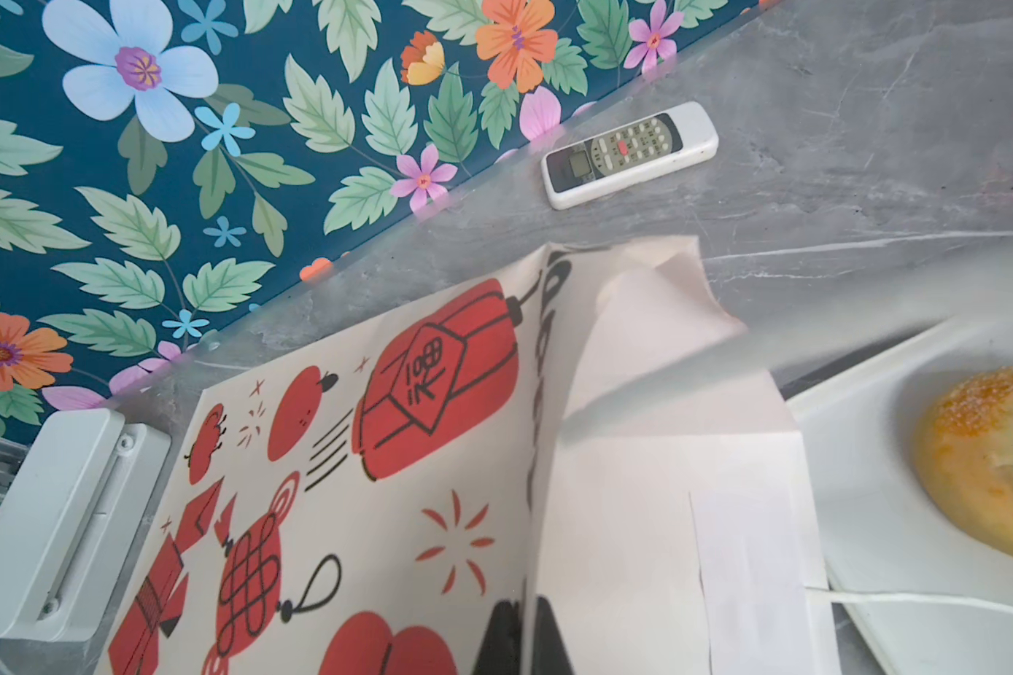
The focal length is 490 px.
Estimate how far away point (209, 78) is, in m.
0.336
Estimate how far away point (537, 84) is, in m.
0.436
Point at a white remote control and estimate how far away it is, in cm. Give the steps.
Position in the image: (672, 140)
Endpoints: (545, 186), (712, 125)
Size in the image = sqrt((712 - 545)**2 + (186 - 125)**2) = 178 px
Actual size ~ 13.3 cm
Depth = focal length * actual size / size in the image = 490 * 13.3 / 178 = 36.6 cm
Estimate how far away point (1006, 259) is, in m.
0.279
